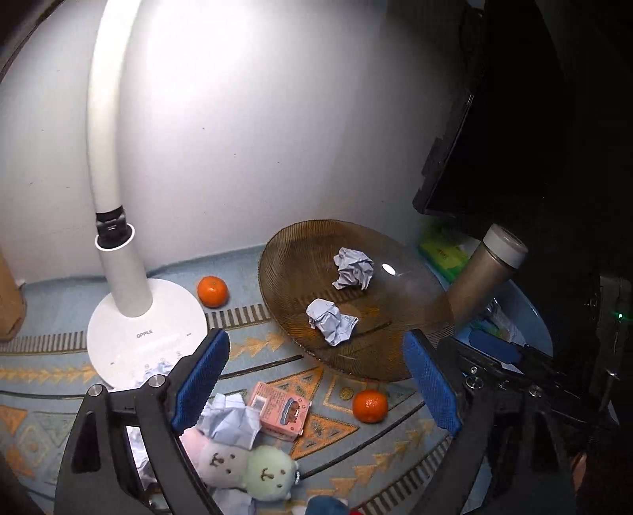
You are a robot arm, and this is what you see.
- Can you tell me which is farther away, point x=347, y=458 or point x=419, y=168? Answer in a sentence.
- Point x=419, y=168 is the farther one.
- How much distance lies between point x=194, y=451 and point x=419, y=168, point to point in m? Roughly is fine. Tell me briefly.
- roughly 0.51 m
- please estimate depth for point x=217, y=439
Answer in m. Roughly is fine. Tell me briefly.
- Close to 0.14 m.
